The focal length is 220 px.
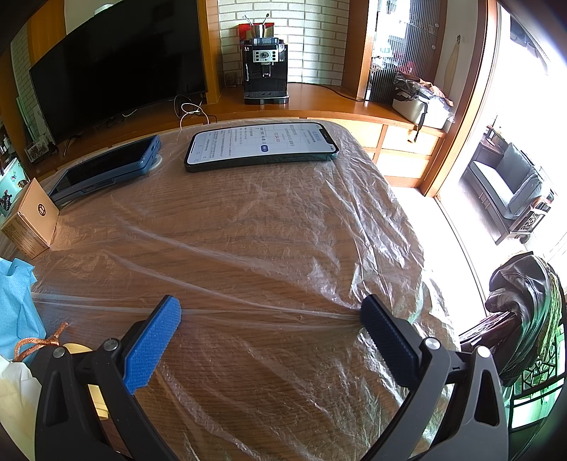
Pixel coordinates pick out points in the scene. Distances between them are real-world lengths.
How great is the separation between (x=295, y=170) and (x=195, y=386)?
0.562 feet

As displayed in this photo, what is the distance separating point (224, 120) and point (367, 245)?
0.985 meters

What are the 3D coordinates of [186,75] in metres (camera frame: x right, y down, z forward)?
(-0.454, -0.856, 0.841)

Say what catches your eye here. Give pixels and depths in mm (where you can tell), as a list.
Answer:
- blue case (106, 170): 165 mm
- brown box (32, 220)
- blue tissue (15, 304)
- lit phone (262, 147): 188 mm

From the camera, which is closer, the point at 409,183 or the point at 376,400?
the point at 376,400

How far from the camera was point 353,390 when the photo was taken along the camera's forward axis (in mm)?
85

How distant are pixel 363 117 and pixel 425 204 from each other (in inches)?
30.07

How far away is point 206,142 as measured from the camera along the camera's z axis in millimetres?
198

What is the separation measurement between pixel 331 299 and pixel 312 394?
5.3cm

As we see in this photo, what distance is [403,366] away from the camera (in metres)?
0.062

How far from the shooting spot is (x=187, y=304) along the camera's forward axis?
11.3 cm

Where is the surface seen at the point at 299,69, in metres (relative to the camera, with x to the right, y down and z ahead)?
(0.184, -1.142, 1.137)

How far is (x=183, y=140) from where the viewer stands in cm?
21.5

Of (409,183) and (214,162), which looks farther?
(409,183)

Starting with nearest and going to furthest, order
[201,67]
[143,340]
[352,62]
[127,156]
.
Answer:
[143,340], [127,156], [201,67], [352,62]

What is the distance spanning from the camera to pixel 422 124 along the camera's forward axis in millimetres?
888

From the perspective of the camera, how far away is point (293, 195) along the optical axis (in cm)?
16.1

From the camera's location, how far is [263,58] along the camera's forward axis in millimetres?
756
